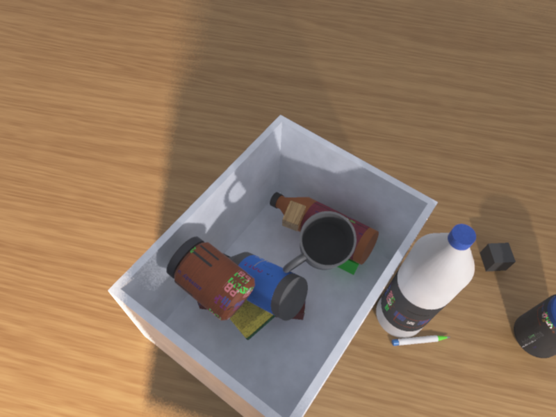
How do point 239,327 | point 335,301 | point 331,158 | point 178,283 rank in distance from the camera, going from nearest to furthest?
point 178,283 → point 239,327 → point 331,158 → point 335,301

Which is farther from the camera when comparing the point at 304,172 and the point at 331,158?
the point at 304,172

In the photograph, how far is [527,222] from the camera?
94.0cm

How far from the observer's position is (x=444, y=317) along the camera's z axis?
32.59 inches

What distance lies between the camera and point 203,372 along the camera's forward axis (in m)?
0.61

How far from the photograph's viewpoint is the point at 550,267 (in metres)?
0.89

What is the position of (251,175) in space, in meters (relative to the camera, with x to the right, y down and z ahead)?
(-0.046, -0.058, 0.789)

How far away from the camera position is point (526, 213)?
0.95m

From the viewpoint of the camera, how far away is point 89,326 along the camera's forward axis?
0.80 metres

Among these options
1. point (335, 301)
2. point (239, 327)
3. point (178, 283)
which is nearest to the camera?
point (178, 283)

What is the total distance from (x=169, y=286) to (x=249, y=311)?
0.461 ft

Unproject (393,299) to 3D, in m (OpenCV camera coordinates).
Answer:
(0.186, 0.146, 0.724)

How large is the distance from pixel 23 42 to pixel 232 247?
2.731ft

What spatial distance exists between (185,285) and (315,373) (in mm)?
297

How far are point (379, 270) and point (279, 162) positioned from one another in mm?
283

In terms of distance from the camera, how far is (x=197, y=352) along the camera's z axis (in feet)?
1.87

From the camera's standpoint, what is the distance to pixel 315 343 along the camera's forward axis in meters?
0.79

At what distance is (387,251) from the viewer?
866 millimetres

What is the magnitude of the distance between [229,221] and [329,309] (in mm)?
245

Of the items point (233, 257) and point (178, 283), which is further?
point (233, 257)

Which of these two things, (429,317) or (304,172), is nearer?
(429,317)

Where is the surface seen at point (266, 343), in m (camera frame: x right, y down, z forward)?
(-0.020, 0.238, 0.792)

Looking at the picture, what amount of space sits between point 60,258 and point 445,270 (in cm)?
69.8
